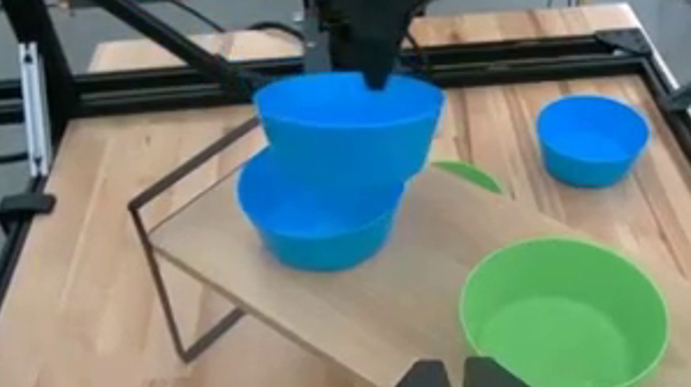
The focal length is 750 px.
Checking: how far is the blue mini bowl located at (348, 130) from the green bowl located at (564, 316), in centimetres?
around 17.8 cm
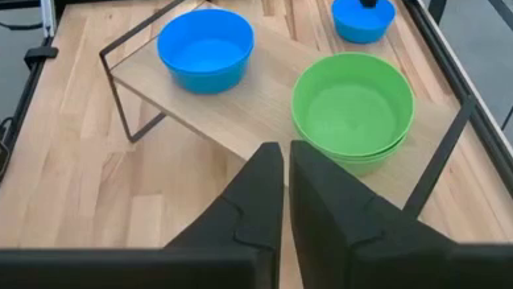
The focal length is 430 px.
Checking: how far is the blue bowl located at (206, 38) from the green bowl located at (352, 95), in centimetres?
around 21.6 cm
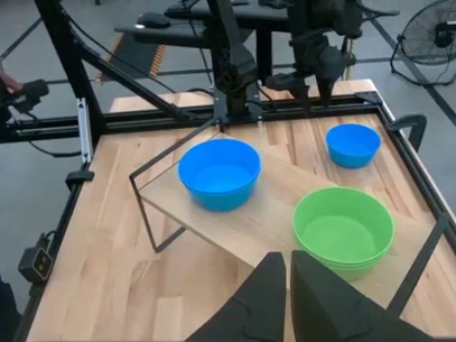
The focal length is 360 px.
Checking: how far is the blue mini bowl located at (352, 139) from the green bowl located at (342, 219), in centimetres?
around 40.4 cm
